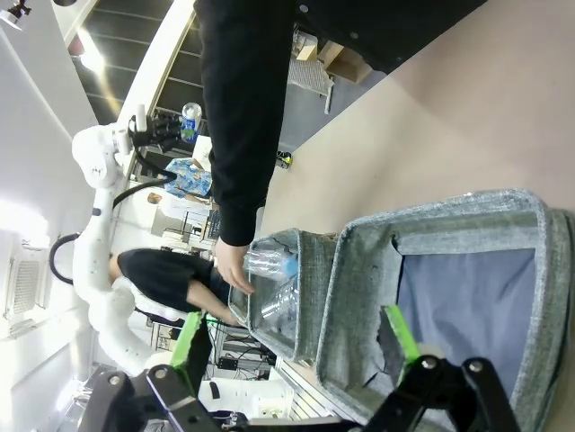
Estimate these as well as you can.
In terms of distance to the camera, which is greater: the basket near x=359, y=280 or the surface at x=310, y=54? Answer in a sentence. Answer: Checking the basket near x=359, y=280 against the surface at x=310, y=54, the farther from the camera turns out to be the surface at x=310, y=54.
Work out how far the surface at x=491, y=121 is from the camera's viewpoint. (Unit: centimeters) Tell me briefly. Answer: The depth of the surface at x=491, y=121 is 30.9 cm.
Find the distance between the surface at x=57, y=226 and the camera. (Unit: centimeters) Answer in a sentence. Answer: Along the camera's viewing axis, the surface at x=57, y=226 is 297.9 cm out.
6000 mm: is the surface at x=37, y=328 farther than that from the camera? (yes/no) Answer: no
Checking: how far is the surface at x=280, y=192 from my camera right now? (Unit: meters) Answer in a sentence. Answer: From the lens, the surface at x=280, y=192 is about 1.070 m away.
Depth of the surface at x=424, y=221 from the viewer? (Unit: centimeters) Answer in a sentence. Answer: Looking through the camera, the surface at x=424, y=221 is about 34.3 cm away.
